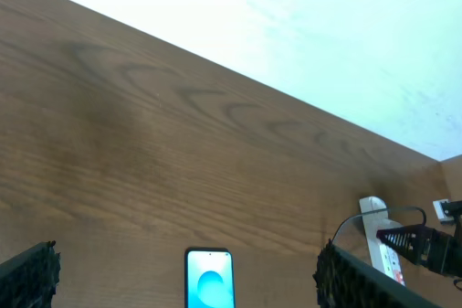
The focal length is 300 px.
(1) How far ahead, along the approach direction, is the phone from the gripper fingers?
Solution: approximately 21.8 centimetres
(2) For the gripper to line up with the phone, what vertical move in the gripper's frame is needed?
Solution: down 27.1 centimetres
(3) how much to nudge the hand left or right for the phone
Solution: right 2.6 centimetres
